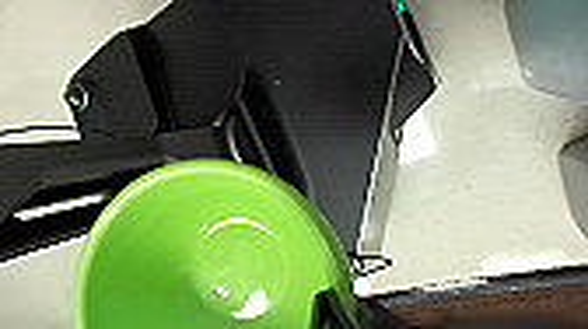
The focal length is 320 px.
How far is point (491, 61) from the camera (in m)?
0.598
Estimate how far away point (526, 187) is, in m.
0.626
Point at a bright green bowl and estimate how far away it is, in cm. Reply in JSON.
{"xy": [211, 253], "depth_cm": 19.0}
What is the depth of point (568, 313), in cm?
66.6
